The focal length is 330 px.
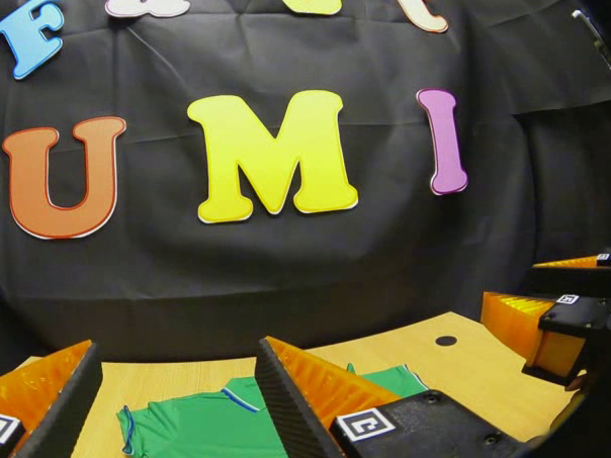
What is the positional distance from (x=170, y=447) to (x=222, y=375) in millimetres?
229

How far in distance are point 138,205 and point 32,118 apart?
36.2cm

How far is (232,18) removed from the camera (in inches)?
25.92

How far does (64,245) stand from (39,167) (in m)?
0.207

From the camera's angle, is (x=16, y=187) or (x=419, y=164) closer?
(x=16, y=187)

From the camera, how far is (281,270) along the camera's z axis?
2.107 feet

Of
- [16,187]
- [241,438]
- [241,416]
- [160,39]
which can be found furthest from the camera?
[160,39]

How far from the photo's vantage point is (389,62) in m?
0.700

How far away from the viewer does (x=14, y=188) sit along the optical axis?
472 mm

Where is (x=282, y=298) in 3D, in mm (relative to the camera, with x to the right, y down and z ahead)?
(-41, 161, 653)

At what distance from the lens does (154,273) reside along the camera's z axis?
22.87 inches

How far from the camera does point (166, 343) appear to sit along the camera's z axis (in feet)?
1.944

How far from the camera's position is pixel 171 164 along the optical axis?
601mm

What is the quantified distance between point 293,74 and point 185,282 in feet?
1.895

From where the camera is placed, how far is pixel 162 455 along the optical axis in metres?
0.299

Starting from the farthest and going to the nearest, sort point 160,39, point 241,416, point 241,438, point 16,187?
point 160,39 → point 16,187 → point 241,416 → point 241,438

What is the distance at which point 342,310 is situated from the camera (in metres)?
0.703

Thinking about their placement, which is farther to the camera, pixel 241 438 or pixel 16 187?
pixel 16 187

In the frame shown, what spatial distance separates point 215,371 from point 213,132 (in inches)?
21.57

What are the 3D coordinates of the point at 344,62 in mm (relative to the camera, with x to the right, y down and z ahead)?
(132, -448, 702)

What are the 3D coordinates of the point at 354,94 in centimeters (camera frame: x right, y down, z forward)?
(13.9, -34.5, 70.2)

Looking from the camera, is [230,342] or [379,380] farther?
[230,342]

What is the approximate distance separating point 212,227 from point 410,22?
2.730 feet
